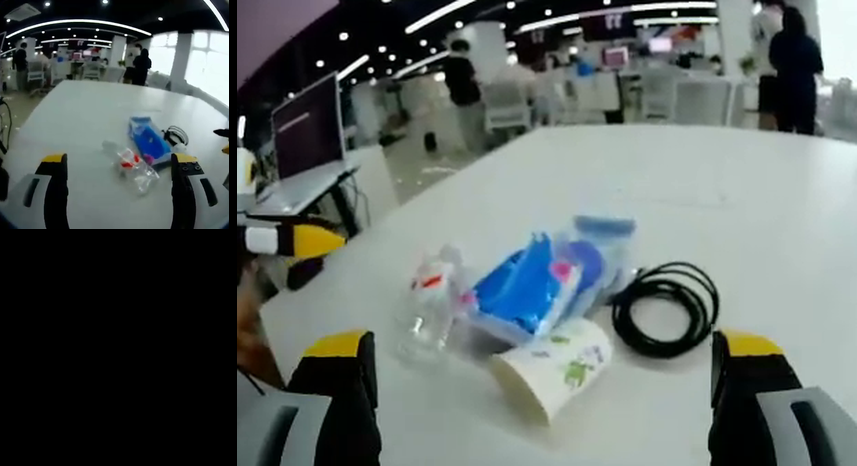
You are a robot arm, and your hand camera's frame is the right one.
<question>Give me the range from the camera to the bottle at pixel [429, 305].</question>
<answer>283 mm</answer>
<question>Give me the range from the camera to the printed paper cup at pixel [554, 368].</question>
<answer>189 mm</answer>
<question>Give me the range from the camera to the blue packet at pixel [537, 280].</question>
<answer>313 mm</answer>
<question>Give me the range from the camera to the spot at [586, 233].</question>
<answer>412 mm</answer>
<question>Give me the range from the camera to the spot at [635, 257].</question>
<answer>366 mm</answer>
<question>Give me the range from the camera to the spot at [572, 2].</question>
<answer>4286 mm</answer>
